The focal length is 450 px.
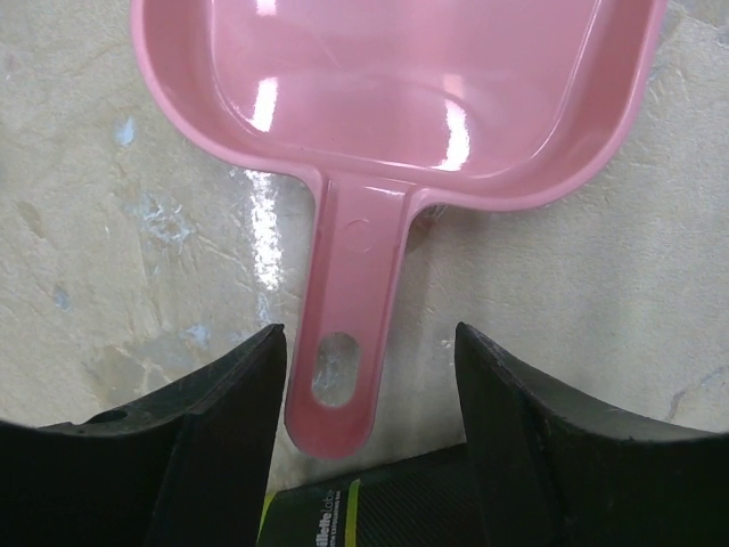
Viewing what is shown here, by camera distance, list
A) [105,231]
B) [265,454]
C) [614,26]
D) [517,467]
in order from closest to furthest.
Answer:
1. [517,467]
2. [265,454]
3. [614,26]
4. [105,231]

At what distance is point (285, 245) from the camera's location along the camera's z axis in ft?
0.54

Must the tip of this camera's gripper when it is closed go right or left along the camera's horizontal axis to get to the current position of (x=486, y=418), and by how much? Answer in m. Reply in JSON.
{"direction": "right", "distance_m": 0.027}

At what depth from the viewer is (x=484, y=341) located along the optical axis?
0.13 meters

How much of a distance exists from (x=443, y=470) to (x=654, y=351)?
0.09 meters

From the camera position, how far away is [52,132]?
0.15 meters

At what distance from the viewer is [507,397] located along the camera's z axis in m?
0.09

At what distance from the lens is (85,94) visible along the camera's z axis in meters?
0.15

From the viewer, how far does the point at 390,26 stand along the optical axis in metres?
0.14

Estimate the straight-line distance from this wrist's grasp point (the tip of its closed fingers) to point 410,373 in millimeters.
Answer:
37

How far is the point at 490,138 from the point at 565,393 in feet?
0.30

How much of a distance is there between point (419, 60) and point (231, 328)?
0.12 meters

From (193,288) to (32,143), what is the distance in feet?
0.24

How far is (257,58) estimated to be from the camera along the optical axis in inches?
5.71

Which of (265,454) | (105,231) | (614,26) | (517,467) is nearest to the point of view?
(517,467)

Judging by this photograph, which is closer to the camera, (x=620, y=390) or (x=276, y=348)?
(x=276, y=348)

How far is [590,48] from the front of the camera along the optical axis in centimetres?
14.2

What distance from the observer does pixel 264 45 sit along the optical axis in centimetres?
14.4

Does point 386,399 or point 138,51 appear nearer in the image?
point 138,51

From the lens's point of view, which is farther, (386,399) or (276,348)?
(386,399)

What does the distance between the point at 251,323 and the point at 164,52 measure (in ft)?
0.31

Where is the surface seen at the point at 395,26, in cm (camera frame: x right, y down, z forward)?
(0.7, -8.1, 14.2)

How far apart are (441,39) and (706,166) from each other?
0.10 meters

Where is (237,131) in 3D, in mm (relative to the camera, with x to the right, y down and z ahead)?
(-45, -50, 149)

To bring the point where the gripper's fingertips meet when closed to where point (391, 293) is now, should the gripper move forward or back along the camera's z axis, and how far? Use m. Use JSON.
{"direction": "back", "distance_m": 0.019}

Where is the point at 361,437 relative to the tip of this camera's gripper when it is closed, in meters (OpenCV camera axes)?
(-0.002, 0.028, -0.018)

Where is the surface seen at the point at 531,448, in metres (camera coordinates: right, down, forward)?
(0.027, 0.029, 0.076)
